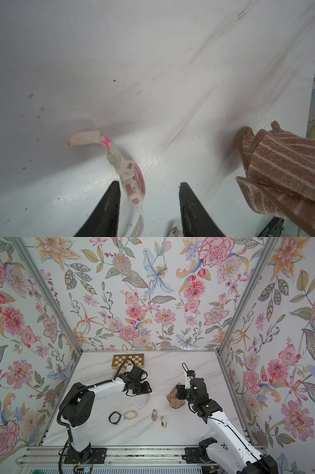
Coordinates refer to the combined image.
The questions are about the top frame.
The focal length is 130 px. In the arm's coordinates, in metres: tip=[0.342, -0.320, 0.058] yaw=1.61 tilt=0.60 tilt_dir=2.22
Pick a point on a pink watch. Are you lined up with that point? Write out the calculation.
Pink watch: pixel (134, 184)
Spot straight below the gripper: (133, 163)
Error right in the picture ≈ -0.009 m
Error up in the picture ≈ -0.003 m
Picture right, in the arm's axes = (cos(yaw), sin(yaw)) = (cos(1.61), sin(1.61)) = (-0.039, 0.999)
Picture up, in the arm's axes = (-sin(yaw), cos(yaw)) = (-0.999, -0.039)
Move = error right · picture right + error up · picture up = -0.009 · (-0.039, 0.999) + (-0.003) · (-0.999, -0.039) = (0.003, -0.009) m
New position = tip + move = (0.342, -0.320) + (0.003, -0.009) = (0.345, -0.329) m
Length of the move = √(0.003² + (-0.009)²) = 0.009 m
Lined up (within 0.02 m)? 0.009 < 0.02, so yes
